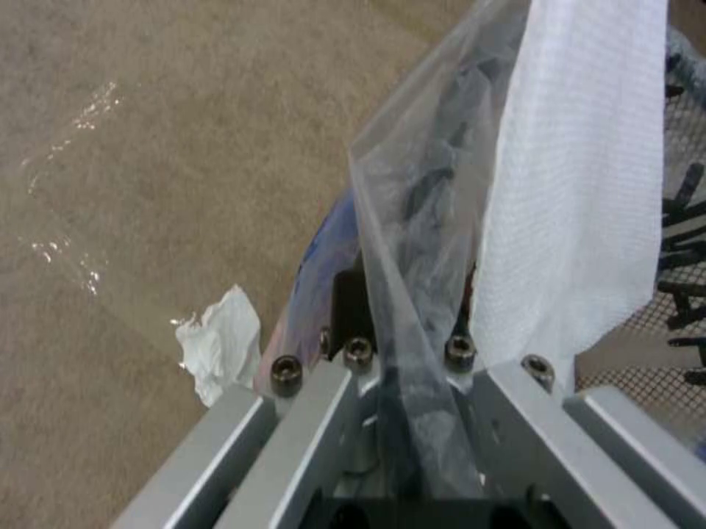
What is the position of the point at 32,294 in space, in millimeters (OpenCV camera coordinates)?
(-358, 27, 399)

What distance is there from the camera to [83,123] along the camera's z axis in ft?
1.609

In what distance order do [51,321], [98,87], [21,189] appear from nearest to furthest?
[51,321], [21,189], [98,87]

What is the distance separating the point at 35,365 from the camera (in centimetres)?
37.6

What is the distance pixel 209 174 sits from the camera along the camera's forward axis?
502mm

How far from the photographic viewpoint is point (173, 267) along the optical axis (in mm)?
443

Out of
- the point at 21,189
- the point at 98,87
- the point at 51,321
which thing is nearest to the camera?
the point at 51,321

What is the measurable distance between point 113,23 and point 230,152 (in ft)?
0.859

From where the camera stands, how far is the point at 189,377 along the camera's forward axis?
1.315 ft

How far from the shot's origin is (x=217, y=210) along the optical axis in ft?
1.588

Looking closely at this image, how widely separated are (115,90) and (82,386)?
0.326 m

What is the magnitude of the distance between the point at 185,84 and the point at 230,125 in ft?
0.293

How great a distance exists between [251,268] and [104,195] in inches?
7.91

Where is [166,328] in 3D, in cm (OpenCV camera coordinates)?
(-21.5, 5.7, 41.5)

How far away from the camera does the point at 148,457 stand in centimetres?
36.7

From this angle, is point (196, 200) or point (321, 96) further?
point (321, 96)

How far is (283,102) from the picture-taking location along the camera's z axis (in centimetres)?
57.8

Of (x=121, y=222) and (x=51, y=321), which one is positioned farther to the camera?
(x=121, y=222)

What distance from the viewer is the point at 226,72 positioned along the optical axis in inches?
22.69

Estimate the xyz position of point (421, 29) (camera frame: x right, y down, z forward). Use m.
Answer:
(0.140, -0.352, 0.721)

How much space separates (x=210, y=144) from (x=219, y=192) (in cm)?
6.6

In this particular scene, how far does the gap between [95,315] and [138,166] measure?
0.163m

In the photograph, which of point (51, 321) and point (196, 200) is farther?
point (196, 200)
